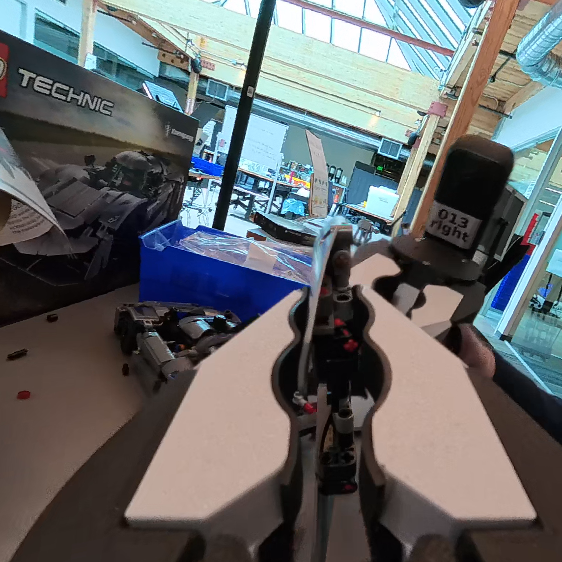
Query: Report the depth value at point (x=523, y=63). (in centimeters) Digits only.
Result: 375.5
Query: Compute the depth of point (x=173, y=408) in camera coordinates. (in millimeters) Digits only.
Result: 84
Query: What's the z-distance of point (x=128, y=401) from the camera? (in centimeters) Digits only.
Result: 36.7
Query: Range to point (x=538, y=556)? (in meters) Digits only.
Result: 0.048
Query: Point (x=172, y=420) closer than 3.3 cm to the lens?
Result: Nope
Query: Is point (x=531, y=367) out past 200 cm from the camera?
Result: Yep
